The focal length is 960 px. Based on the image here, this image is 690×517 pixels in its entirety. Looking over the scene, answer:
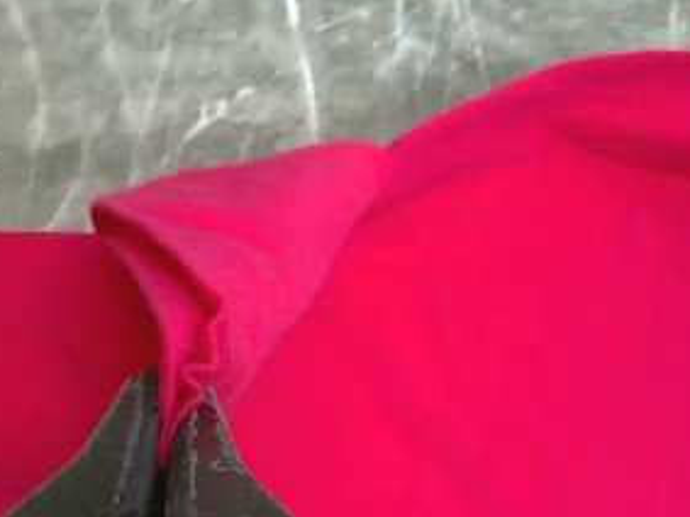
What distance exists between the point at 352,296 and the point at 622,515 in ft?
0.607

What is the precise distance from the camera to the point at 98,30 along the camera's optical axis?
35.7 centimetres

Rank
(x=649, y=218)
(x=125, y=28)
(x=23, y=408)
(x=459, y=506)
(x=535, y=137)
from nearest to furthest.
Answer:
(x=23, y=408) → (x=125, y=28) → (x=459, y=506) → (x=535, y=137) → (x=649, y=218)

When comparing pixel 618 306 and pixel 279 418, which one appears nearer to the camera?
pixel 279 418

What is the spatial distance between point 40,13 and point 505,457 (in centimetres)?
27.8

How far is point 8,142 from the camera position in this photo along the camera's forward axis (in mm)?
326

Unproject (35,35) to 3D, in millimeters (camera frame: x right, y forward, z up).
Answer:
(-113, 340, 82)

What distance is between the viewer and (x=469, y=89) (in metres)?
0.473

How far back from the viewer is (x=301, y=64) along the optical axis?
41.3cm

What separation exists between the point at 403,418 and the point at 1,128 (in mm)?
206

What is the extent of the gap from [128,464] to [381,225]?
329 millimetres

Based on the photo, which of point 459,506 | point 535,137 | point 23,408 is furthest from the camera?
point 535,137

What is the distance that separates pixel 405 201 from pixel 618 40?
0.190 m

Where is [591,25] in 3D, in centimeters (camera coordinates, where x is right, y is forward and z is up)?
(13.0, 54.0, 12.5)

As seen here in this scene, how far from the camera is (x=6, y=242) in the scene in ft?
0.998

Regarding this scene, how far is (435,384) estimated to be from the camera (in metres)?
0.429

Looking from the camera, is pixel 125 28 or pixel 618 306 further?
pixel 618 306

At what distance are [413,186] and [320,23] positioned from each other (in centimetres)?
8.3

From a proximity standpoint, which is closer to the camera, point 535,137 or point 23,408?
point 23,408

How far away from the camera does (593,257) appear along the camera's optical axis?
19.80 inches

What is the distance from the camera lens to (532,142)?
48.8 cm

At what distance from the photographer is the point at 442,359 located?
43.4 centimetres

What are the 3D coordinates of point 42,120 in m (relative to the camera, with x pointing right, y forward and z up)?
(-0.109, 0.336, 0.050)
